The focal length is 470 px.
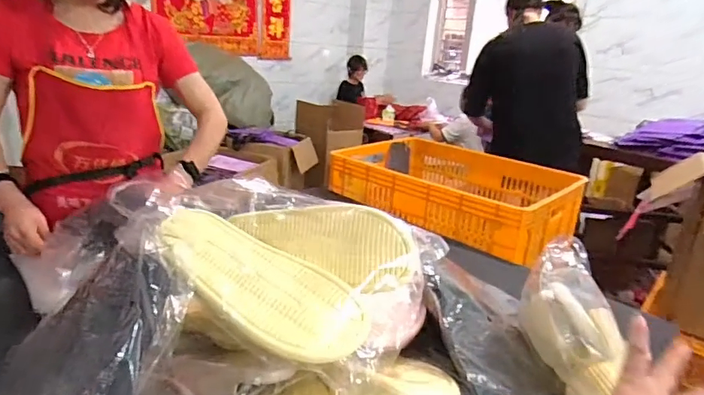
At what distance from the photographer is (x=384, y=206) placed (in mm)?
1353

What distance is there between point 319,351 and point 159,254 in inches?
7.24

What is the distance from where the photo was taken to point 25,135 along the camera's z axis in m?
0.968

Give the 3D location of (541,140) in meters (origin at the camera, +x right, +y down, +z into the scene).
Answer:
(0.862, -0.261, 2.115)

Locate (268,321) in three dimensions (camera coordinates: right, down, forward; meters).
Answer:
(-0.084, 0.125, 0.472)

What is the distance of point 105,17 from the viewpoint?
96.8cm

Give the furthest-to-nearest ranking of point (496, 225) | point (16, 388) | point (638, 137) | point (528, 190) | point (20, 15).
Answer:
1. point (638, 137)
2. point (528, 190)
3. point (496, 225)
4. point (20, 15)
5. point (16, 388)

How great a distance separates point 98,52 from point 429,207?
0.845 m

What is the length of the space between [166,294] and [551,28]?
1943mm

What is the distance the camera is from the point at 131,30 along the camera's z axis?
1.008m

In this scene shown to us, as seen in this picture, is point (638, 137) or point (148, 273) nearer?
point (148, 273)

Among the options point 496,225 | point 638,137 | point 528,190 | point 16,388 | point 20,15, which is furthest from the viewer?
point 638,137

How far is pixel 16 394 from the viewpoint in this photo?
446 millimetres

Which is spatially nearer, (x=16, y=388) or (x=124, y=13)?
(x=16, y=388)

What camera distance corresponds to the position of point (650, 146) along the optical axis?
2087 mm

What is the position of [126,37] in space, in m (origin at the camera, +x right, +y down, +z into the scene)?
(-0.485, -0.346, 1.003)

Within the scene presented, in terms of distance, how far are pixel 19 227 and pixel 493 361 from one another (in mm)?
868

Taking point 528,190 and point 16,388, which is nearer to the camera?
point 16,388

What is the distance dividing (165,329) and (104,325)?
0.066 m

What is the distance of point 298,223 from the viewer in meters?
0.556

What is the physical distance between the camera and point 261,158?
2.893m

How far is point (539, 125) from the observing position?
2.102m

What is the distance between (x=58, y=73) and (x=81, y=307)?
2.049 feet
